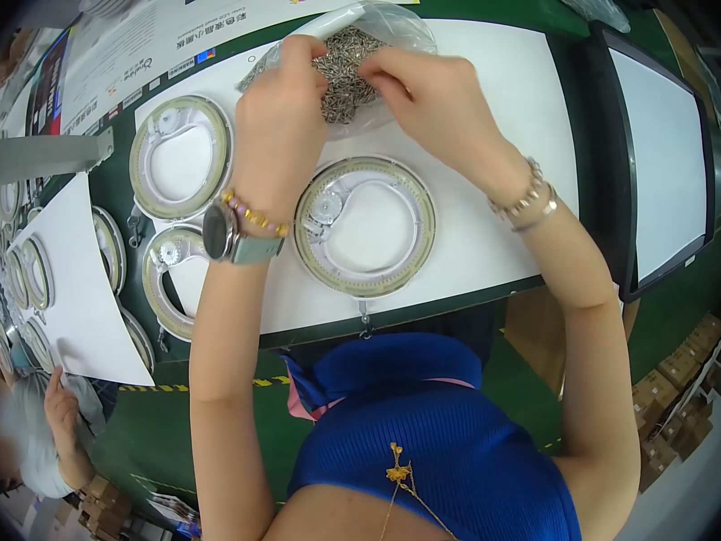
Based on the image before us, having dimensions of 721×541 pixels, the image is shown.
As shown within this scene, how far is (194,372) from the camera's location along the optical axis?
0.653ft

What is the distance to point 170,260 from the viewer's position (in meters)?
0.24

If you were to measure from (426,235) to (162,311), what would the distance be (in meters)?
0.30

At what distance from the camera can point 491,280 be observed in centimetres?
28.7

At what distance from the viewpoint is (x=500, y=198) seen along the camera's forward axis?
174 millimetres

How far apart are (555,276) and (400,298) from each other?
0.530ft

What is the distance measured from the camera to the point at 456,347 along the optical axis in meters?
0.39

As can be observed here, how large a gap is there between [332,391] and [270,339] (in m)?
0.13

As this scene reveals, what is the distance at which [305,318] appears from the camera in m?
0.29

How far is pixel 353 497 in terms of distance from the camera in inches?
5.95

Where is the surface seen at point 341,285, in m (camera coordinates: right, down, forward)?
(-0.018, 0.014, 0.259)

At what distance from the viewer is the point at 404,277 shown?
10.21 inches

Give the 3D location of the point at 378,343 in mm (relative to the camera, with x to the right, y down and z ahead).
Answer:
(25, 103, 384)

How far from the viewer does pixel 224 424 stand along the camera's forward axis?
19.4 cm

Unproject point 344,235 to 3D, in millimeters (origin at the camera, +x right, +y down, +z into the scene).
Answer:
(-15, -33, 265)
